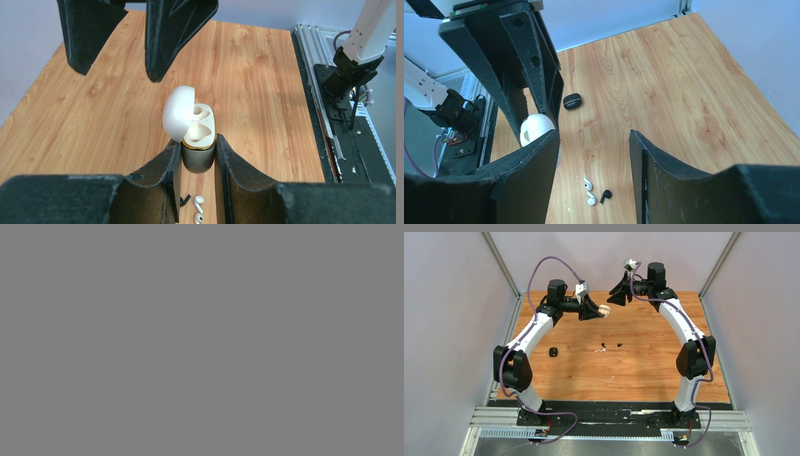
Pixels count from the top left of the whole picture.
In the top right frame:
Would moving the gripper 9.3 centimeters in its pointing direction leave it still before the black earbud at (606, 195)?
Nope.
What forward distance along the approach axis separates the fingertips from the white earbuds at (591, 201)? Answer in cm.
Around 3.9 centimeters.
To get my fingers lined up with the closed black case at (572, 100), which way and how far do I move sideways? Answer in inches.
Left by 2.8 inches.
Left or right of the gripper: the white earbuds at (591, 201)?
Left.
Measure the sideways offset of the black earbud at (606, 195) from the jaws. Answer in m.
Right by 0.018 meters.
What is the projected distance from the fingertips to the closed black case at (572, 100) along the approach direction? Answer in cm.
Around 29.4 centimeters.
